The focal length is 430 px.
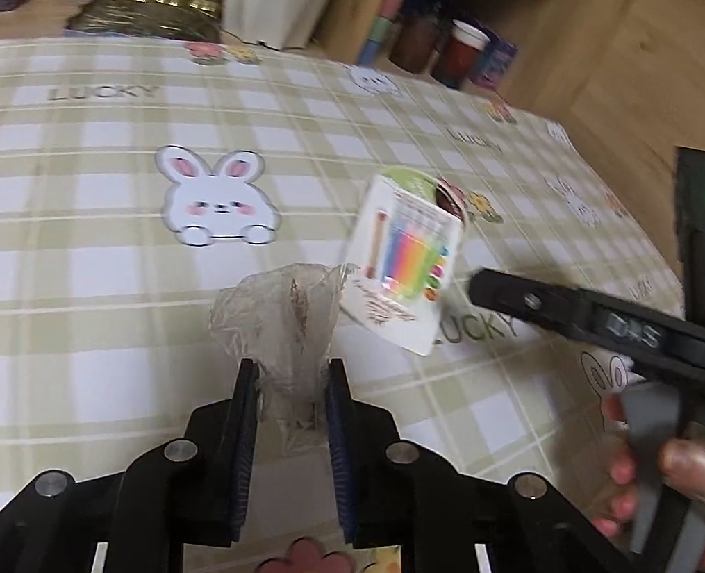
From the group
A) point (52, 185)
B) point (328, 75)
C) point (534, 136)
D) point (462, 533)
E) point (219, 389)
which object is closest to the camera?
point (462, 533)

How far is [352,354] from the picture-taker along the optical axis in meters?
0.221

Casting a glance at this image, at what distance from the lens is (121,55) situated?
317 millimetres

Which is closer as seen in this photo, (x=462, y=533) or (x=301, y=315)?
(x=462, y=533)

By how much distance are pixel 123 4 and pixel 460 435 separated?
0.670m

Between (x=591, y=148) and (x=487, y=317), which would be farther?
(x=591, y=148)

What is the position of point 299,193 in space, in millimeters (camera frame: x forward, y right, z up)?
(285, -35, 63)

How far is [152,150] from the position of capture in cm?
25.5

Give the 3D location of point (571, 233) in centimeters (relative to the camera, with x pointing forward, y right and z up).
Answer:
(44.5, 25.6, 5.6)

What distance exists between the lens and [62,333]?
160 millimetres

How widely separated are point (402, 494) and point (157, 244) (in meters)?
0.190

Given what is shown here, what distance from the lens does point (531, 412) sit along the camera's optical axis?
9.84 inches

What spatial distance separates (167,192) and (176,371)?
0.391ft

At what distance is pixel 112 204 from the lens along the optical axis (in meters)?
0.214

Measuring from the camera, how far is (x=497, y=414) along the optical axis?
0.237 metres

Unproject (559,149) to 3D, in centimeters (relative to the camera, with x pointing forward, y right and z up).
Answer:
(65.8, 36.9, 22.8)

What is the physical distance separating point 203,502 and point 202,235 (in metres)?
0.187

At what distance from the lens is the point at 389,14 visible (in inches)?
20.81

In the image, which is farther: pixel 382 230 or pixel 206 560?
pixel 382 230

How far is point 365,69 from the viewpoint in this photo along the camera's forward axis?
0.491m

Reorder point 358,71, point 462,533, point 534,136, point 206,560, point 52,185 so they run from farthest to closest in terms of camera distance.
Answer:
point 534,136 > point 358,71 > point 52,185 > point 206,560 > point 462,533

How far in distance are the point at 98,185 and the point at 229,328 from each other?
0.480 feet

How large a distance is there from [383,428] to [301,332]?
6.1cm
